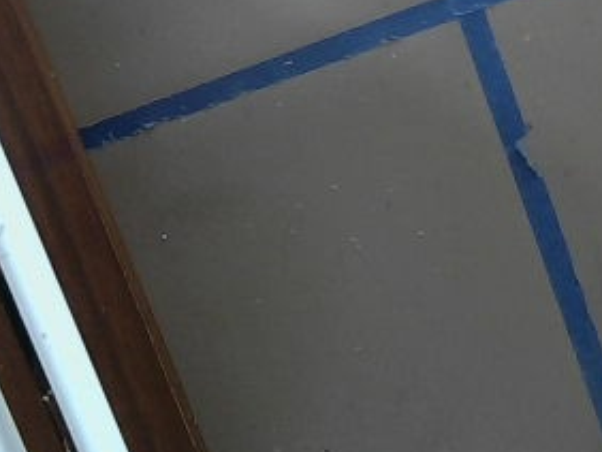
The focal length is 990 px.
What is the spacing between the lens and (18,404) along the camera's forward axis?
27.4 centimetres

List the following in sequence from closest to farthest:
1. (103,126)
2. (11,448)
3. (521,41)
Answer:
(11,448), (521,41), (103,126)

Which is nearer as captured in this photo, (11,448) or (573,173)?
(11,448)

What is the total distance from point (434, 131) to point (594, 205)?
6.3 cm

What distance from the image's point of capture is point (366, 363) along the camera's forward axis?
0.395 meters

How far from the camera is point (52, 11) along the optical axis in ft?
1.263

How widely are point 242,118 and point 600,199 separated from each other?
13.5 cm

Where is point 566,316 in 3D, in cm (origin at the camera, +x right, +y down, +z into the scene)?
(9.7, 3.3, 38.2)

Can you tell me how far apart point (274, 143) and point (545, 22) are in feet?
0.352

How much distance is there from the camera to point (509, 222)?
37.8 cm

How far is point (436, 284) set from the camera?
1.265 feet

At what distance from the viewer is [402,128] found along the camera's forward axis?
1.234 ft

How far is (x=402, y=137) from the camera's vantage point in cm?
37.7

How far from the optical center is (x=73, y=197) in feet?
1.194

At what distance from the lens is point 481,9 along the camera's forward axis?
0.365 meters

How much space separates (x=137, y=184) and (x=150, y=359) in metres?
0.070

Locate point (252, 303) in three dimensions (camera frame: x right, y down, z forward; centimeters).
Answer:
(-1.9, 3.1, 39.7)

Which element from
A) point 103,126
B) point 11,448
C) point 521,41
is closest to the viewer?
point 11,448

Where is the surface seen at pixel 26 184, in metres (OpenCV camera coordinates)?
(-0.093, -0.014, 0.328)

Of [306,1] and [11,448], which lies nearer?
[11,448]

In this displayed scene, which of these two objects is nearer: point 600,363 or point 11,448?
point 11,448

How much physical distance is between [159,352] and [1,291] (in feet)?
0.395

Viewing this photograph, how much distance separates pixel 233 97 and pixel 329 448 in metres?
0.145
